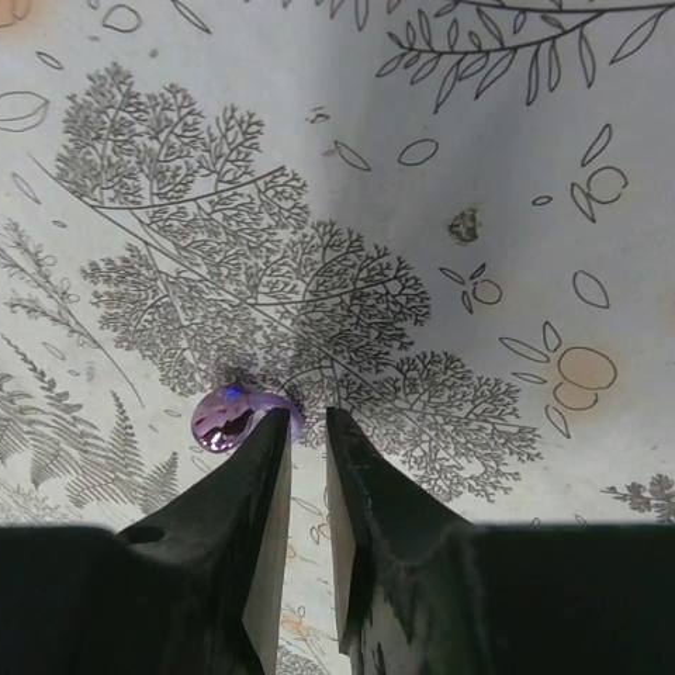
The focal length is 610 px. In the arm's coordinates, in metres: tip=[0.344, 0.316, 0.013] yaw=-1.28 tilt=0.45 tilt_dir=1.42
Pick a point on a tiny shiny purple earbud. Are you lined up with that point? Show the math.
Tiny shiny purple earbud: pixel (232, 408)
Where the gripper would land: (318, 400)
Gap right in the image: about -0.020 m
Gap up in the image: about -0.002 m
Image right, in the arm's axes = (cos(yaw), sin(yaw)) = (cos(-1.28), sin(-1.28)) = (0.287, -0.958)
Image up, in the arm's axes = (-sin(yaw), cos(yaw)) = (0.958, 0.287)
Move = gap right * image right + gap up * image up = -0.020 * (0.287, -0.958) + (-0.002) * (0.958, 0.287) = (-0.008, 0.019) m
Goal = tip + move = (0.344, 0.316) + (-0.008, 0.019) = (0.336, 0.335) m
Length of the move = sqrt((-0.008)^2 + 0.019^2) = 0.021 m
Lined up (within 0.02 m)? 0.021 >= 0.02, so no
